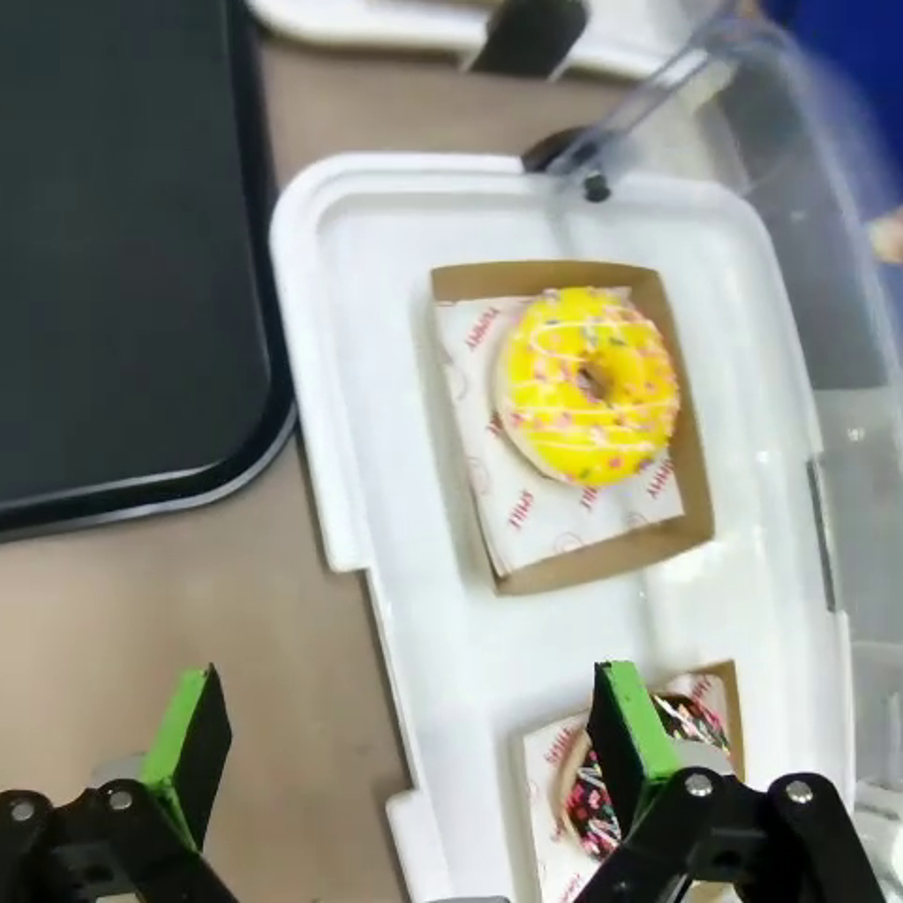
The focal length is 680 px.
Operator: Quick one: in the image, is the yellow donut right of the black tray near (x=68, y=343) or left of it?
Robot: right
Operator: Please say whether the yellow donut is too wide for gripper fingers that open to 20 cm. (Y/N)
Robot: N
